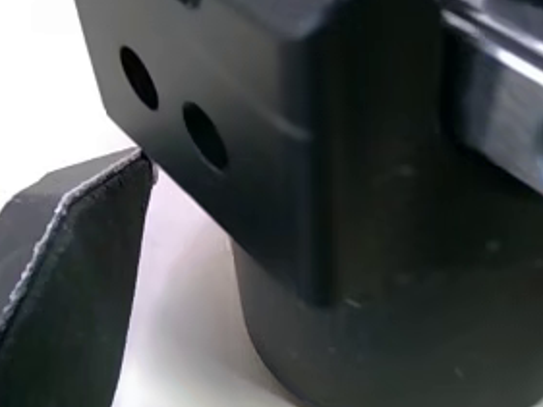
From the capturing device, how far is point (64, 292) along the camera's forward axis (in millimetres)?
74

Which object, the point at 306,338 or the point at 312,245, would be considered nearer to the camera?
the point at 312,245

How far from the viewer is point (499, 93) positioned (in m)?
0.052

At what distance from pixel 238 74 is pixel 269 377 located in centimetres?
5.4

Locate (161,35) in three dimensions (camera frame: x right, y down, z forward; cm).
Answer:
(-0.9, -1.4, 6.2)

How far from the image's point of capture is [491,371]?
0.265ft

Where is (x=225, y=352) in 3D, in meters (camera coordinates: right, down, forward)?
(-0.006, 0.019, 0.101)

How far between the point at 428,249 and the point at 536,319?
22 mm

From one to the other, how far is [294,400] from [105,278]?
1.11 inches

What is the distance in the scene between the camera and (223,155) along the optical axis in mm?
64

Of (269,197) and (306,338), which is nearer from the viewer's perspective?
(269,197)

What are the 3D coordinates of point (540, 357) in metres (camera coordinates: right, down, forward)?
(0.030, 0.017, 0.084)

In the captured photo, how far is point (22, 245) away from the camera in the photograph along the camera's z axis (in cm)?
7.3

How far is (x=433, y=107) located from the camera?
56 mm

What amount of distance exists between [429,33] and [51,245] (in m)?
0.041

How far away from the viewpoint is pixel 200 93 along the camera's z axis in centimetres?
6.1

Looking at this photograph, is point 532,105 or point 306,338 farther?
point 306,338

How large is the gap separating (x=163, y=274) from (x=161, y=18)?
0.055 meters

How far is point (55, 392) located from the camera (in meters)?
0.073

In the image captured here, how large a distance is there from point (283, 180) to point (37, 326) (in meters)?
0.027

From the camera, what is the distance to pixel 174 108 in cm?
6.5
